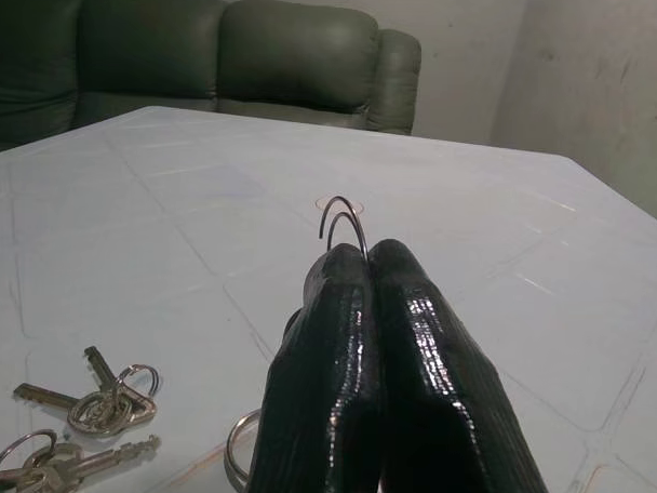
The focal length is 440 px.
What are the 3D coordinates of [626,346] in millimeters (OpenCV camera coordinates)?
(184, 62, 275)

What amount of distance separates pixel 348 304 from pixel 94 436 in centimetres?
15.5

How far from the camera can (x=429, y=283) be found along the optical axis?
7.7 centimetres

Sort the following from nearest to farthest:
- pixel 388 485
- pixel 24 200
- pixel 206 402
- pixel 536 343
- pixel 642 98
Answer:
1. pixel 388 485
2. pixel 206 402
3. pixel 536 343
4. pixel 24 200
5. pixel 642 98

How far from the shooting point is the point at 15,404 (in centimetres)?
18.2

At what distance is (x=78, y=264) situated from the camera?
0.929 feet

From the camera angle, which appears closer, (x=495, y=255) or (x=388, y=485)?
(x=388, y=485)

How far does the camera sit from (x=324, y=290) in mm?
73

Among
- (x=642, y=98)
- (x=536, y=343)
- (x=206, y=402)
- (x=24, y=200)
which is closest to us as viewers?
(x=206, y=402)

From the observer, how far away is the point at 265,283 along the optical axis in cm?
28.9

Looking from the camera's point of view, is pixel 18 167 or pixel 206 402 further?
pixel 18 167

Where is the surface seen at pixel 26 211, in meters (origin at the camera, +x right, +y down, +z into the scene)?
(-0.236, -0.028, 0.341)

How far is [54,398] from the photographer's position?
0.612 feet

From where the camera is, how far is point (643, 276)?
0.370 metres

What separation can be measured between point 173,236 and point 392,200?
23.2 cm

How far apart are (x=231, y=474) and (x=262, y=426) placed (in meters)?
0.127

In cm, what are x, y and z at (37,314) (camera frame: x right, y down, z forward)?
(-15.6, 3.6, 23.5)

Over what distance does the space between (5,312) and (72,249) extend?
0.074m

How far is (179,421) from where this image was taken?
0.185 meters

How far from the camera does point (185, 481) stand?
163mm

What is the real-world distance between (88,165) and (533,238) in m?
0.454

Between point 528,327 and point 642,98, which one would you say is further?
point 642,98

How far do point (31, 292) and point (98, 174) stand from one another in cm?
21.7
